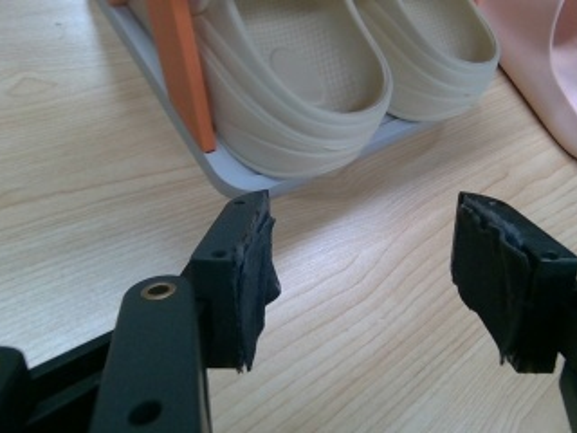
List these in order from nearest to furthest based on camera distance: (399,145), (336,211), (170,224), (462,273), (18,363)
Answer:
(18,363) → (462,273) → (170,224) → (336,211) → (399,145)

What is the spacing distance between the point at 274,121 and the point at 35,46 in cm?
14.2

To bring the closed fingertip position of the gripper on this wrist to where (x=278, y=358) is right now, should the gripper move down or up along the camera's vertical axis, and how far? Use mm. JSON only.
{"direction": "down", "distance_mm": 57}

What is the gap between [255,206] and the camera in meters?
0.099

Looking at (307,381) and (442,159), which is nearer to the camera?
(307,381)

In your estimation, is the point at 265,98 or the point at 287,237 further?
the point at 287,237

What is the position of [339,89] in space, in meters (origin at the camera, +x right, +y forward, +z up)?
(0.028, 0.206, 0.067)

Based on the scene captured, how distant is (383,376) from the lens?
0.187 m

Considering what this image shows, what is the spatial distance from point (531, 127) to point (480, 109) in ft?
0.178

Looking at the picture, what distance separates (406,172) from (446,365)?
4.75 inches

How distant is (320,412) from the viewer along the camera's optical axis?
172 millimetres

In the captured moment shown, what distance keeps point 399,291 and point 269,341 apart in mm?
78

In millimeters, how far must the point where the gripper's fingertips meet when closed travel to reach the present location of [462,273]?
30

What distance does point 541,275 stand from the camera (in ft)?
0.221

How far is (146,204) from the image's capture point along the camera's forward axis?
0.636 feet

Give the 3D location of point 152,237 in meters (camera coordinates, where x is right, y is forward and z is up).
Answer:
(-0.062, 0.187, -0.010)

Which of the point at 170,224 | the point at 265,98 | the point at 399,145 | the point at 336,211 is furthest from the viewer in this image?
the point at 399,145

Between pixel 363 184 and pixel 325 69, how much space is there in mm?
71

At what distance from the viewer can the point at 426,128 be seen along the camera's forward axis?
0.277 m

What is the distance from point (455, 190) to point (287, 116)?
14.7 cm

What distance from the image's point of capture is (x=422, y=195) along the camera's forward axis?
24.8 cm

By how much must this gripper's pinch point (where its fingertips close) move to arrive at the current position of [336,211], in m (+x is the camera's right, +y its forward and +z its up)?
(0.007, 0.111, 0.010)

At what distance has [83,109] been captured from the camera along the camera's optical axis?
0.683 feet

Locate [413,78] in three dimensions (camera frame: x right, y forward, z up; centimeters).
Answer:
(7.4, 22.4, 8.1)

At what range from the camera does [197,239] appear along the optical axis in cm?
19.3

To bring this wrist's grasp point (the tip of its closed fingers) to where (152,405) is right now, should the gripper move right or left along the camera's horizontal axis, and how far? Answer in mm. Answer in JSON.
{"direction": "left", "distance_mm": 37}
